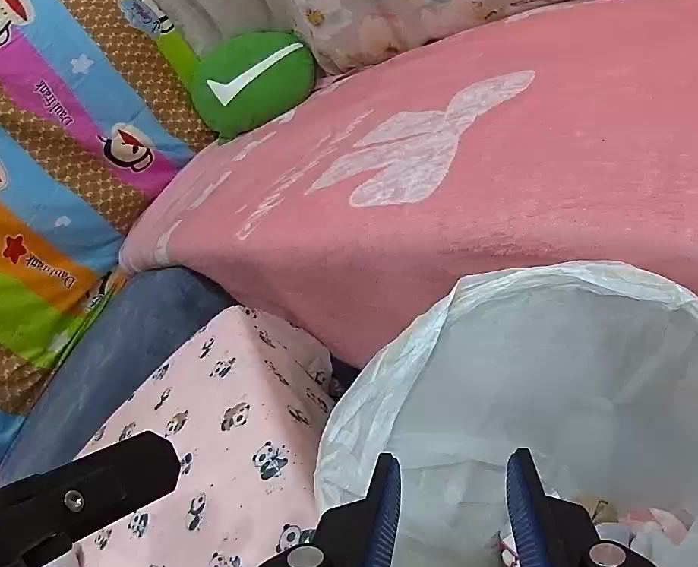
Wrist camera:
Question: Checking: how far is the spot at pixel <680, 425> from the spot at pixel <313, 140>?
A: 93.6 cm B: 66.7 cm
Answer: B: 66.7 cm

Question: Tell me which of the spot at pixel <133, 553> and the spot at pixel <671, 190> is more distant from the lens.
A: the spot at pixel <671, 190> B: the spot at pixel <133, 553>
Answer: B: the spot at pixel <133, 553>

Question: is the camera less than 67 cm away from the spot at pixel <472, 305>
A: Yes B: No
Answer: A: Yes

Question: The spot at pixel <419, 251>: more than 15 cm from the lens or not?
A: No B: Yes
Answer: B: Yes

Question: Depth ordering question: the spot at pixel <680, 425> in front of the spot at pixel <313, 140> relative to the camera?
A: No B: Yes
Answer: B: Yes

